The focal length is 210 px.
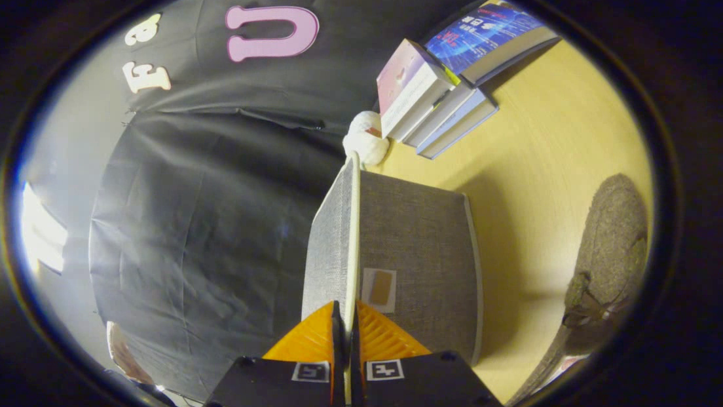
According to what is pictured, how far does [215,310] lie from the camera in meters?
0.535

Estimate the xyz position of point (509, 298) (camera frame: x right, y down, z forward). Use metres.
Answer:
(0.164, 0.112, 0.170)

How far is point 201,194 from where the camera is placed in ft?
2.122

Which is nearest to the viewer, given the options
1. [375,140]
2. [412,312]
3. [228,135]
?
[412,312]

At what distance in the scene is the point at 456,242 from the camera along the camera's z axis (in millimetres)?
213

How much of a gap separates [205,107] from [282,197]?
2.161 feet

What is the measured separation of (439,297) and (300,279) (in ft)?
2.055

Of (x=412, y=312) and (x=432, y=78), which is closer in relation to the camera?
(x=412, y=312)

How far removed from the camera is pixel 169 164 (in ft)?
2.038

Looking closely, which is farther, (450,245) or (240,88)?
(240,88)

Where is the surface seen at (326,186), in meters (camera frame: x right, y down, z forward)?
(-0.136, -0.078, 0.831)

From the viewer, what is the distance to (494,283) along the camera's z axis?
19.6 centimetres

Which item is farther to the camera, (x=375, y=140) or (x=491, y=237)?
(x=375, y=140)

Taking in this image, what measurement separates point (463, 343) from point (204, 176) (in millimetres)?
927

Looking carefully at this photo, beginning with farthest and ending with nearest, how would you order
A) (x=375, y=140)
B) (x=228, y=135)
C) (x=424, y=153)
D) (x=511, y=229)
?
(x=228, y=135)
(x=375, y=140)
(x=424, y=153)
(x=511, y=229)

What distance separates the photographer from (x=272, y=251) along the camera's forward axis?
685 mm

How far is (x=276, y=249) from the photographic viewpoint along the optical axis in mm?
691

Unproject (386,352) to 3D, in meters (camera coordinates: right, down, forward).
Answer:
(0.013, 0.076, 0.073)

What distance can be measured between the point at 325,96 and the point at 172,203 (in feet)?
2.495

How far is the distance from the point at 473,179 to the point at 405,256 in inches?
6.92

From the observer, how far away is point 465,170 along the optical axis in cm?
28.3

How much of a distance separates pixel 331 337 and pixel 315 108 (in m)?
0.885

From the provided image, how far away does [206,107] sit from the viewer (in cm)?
70.7
